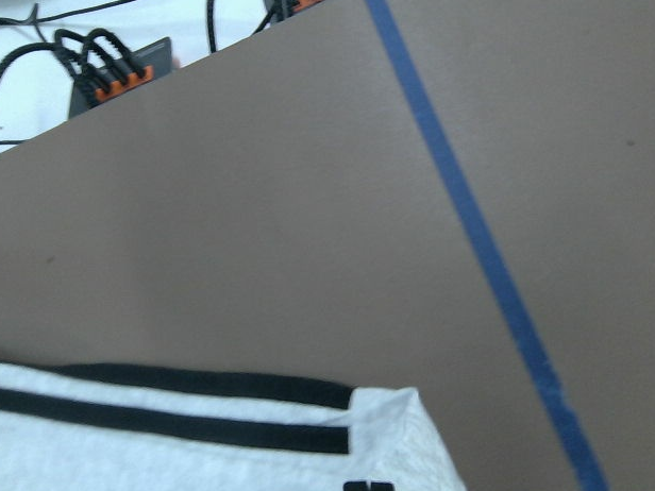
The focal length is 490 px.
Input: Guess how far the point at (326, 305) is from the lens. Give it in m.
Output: 0.231m.
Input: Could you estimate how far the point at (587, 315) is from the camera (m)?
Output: 0.205m.
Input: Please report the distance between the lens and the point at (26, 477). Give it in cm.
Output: 23.9cm.
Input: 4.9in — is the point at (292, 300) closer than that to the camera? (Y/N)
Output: N.
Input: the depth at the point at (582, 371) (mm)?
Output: 201mm.
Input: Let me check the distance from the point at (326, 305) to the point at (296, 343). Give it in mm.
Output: 23mm.
